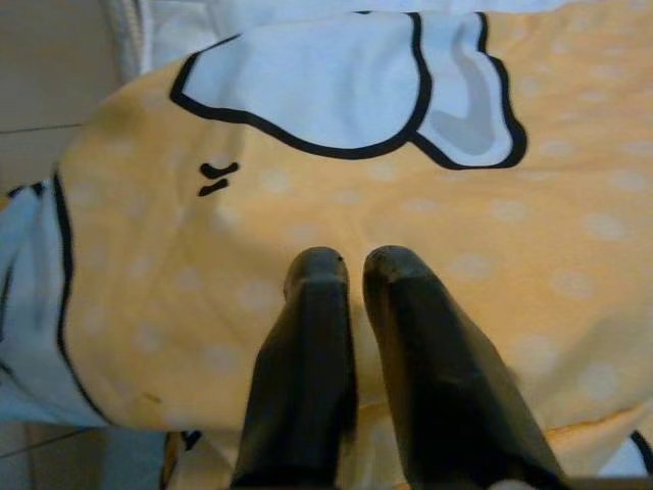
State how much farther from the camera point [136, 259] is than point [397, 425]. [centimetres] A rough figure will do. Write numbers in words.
Nine centimetres

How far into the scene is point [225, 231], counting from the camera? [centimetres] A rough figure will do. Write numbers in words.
Fifteen centimetres

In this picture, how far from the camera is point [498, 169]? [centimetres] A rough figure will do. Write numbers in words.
Sixteen centimetres

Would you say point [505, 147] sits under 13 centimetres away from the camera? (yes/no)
No

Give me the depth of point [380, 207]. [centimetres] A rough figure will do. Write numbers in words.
Fifteen centimetres

